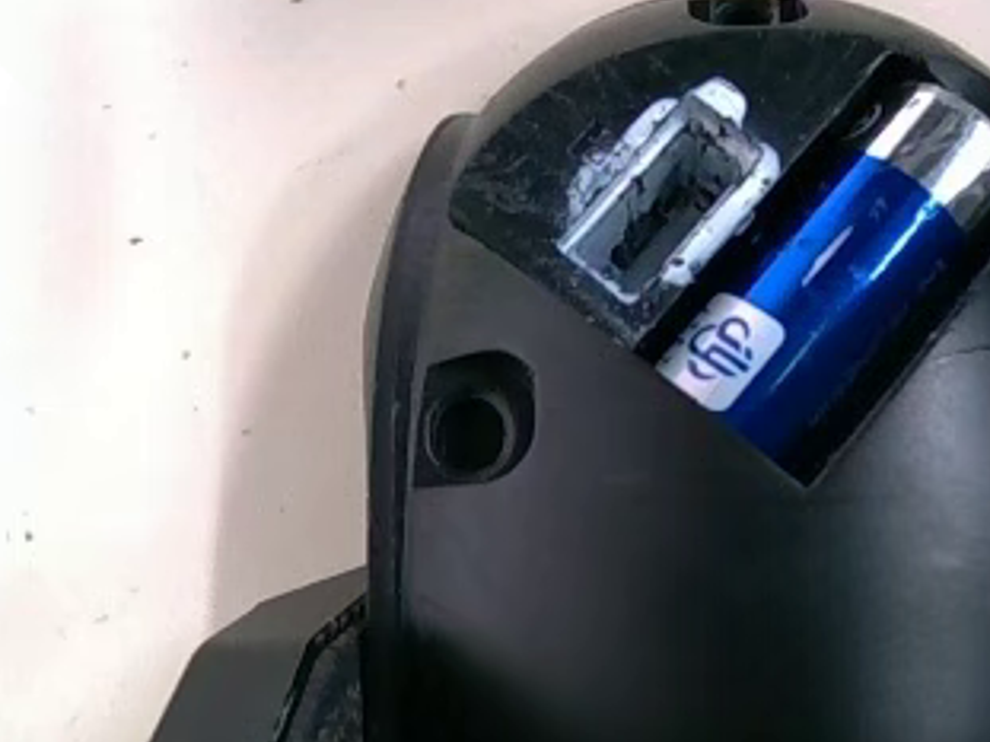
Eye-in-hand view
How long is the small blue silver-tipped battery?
2.6 cm

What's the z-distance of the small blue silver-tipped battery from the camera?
8.0 cm

